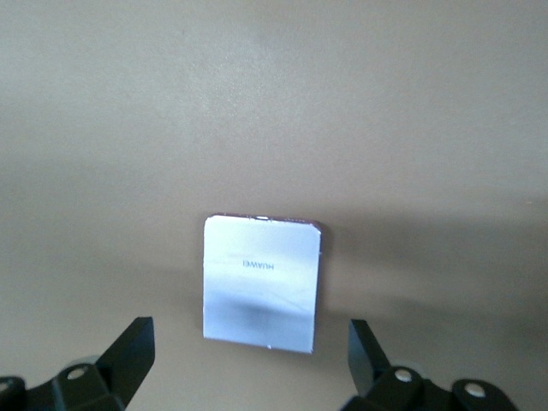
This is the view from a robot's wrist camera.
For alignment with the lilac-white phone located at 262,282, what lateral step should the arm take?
Right by 0.3 cm
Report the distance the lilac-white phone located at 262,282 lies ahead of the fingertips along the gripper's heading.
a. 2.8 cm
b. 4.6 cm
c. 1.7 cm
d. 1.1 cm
b. 4.6 cm
